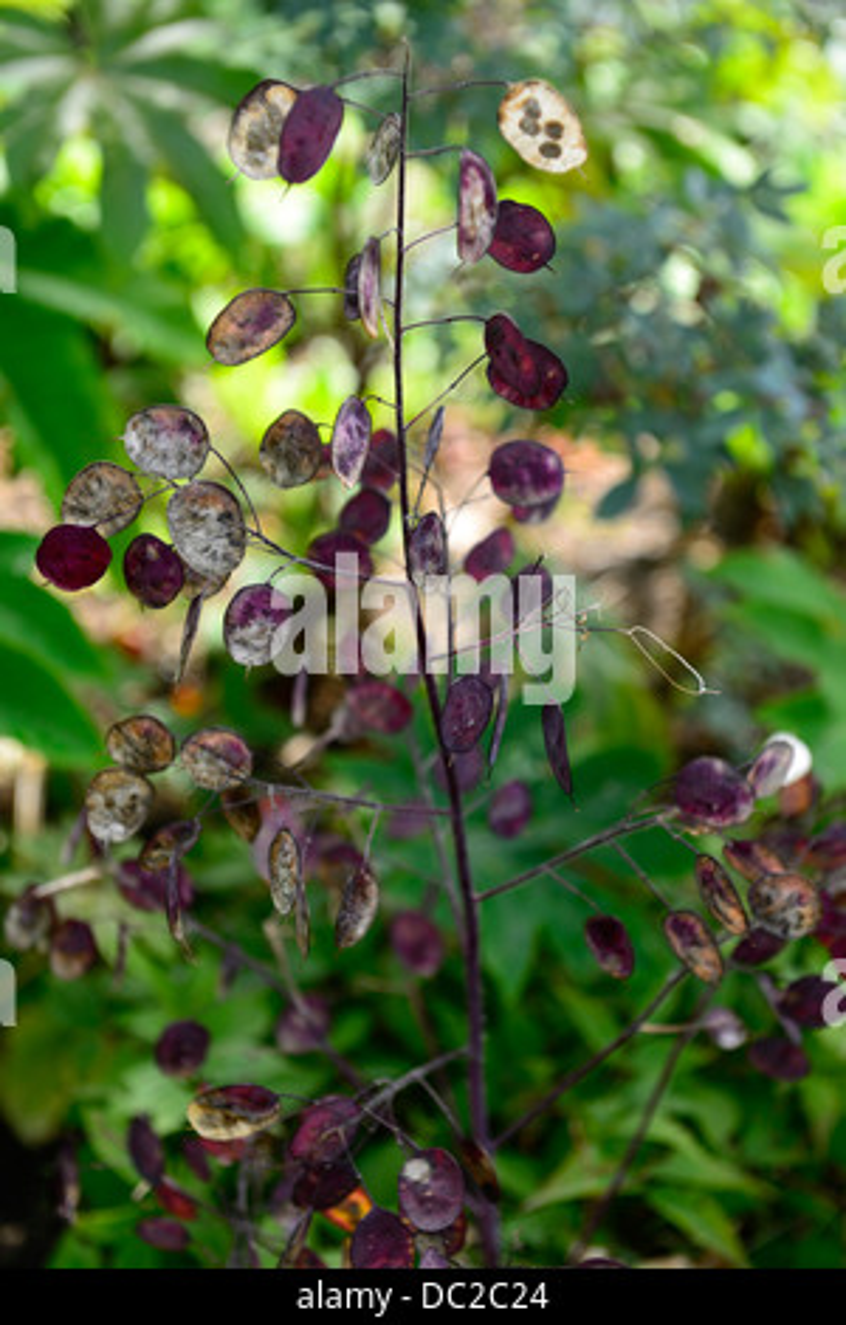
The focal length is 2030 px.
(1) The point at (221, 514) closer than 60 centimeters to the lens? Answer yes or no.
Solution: no
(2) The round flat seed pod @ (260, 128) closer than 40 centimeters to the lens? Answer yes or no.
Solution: no
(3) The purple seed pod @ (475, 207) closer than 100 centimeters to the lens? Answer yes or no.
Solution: yes
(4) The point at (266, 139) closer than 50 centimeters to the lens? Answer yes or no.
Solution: no
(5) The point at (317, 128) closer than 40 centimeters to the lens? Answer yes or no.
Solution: no
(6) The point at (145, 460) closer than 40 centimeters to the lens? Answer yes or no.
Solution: no
